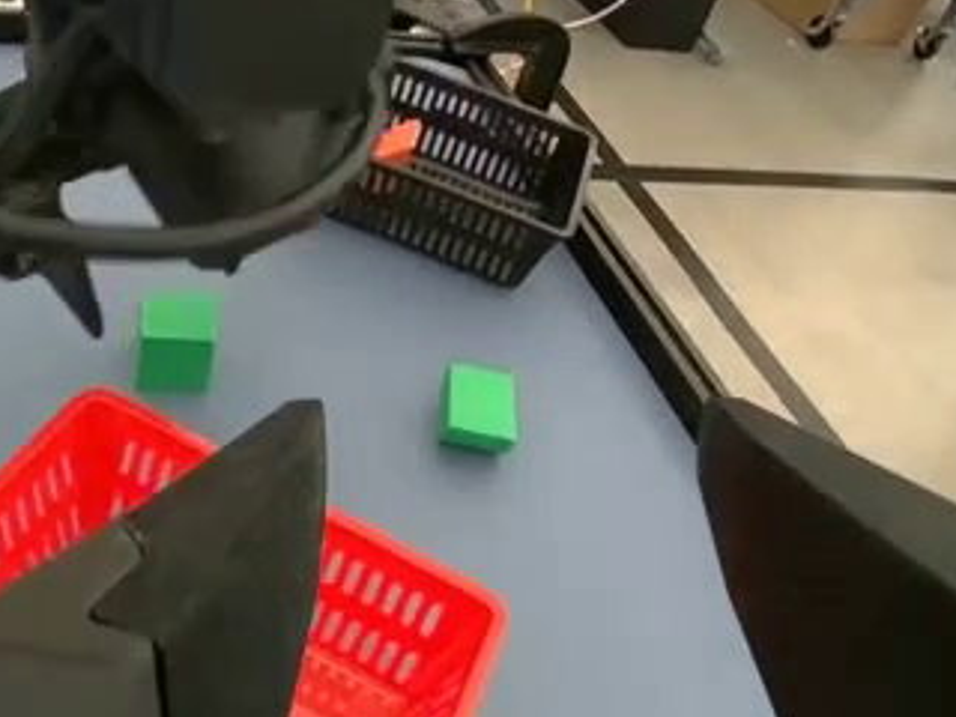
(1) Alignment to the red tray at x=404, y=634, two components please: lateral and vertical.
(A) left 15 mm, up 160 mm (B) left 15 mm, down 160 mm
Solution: (B)
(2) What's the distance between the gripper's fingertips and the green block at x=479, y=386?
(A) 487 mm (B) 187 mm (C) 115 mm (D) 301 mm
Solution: (D)
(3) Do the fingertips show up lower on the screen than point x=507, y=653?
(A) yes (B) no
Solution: (B)
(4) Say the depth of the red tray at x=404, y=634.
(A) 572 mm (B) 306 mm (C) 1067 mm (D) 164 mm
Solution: (B)
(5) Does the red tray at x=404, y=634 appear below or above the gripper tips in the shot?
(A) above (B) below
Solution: (B)
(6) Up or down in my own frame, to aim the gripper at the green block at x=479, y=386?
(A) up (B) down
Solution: (B)
